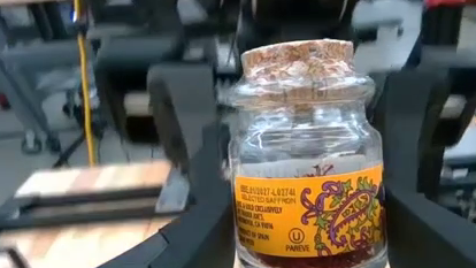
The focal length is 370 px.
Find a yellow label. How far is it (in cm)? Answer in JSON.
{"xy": [307, 216], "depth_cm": 8.2}
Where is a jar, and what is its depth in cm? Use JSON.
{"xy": [307, 142], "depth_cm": 8.2}
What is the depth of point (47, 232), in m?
0.623
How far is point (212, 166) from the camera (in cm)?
14.3
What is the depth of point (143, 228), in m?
0.610
